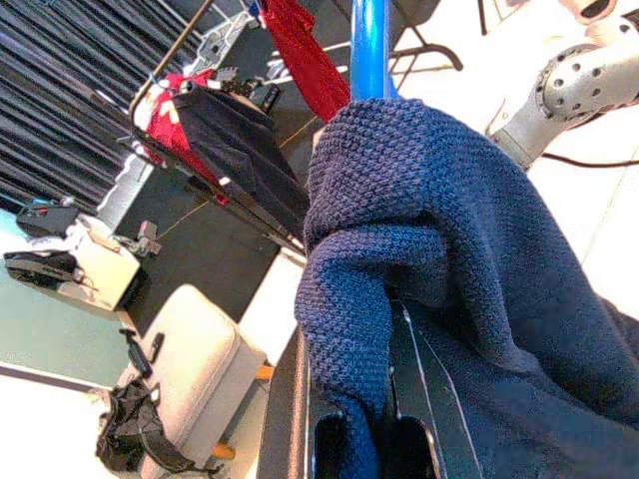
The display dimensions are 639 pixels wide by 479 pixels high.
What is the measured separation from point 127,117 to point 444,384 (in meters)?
1.144

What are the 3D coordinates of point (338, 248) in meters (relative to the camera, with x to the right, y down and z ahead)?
(0.003, 0.002, 0.071)

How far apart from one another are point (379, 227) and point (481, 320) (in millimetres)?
34

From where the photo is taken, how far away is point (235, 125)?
1217 mm

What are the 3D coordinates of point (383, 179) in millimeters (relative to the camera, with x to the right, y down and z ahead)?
(11, -10, 70)

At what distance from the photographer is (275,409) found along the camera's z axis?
6.9 centimetres

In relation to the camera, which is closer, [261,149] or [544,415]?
[544,415]

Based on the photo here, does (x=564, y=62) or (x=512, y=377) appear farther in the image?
(x=564, y=62)

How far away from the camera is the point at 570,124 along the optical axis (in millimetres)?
312

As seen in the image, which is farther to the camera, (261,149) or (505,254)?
(261,149)

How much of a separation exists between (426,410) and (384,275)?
0.082 ft

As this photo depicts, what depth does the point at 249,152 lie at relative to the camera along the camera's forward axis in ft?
4.031

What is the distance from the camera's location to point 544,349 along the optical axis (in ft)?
0.398

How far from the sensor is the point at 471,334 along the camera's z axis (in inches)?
3.70

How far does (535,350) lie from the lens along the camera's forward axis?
0.397 feet

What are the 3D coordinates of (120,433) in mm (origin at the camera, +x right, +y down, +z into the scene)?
(-594, 573, 1180)

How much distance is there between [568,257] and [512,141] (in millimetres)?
244

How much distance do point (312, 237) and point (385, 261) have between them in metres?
0.017

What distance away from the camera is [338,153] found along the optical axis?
0.077 m

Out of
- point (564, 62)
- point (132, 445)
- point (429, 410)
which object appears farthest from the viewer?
point (132, 445)

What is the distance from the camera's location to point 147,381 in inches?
54.04

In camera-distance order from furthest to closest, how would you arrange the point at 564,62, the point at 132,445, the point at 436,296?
1. the point at 132,445
2. the point at 564,62
3. the point at 436,296
